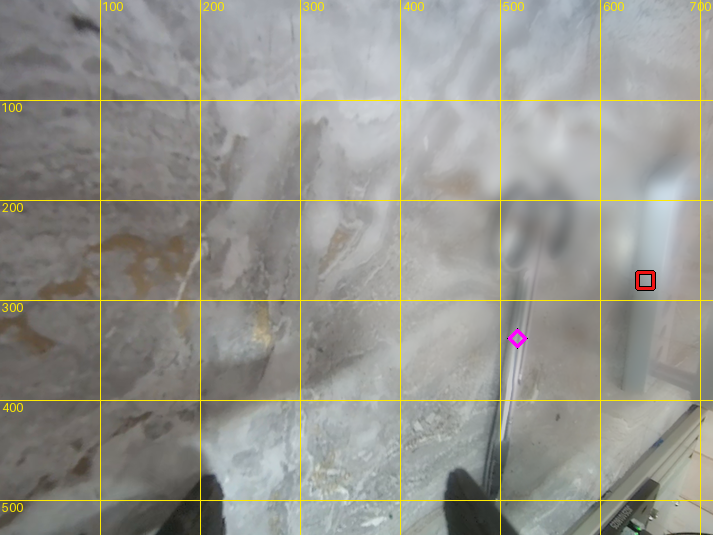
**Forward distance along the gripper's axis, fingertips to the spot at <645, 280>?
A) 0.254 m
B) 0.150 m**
B)

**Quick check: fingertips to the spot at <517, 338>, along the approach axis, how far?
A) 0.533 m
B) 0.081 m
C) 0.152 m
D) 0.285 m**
B)

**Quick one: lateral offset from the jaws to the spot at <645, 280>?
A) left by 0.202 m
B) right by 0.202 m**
B)

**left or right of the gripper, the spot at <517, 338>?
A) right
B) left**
A)

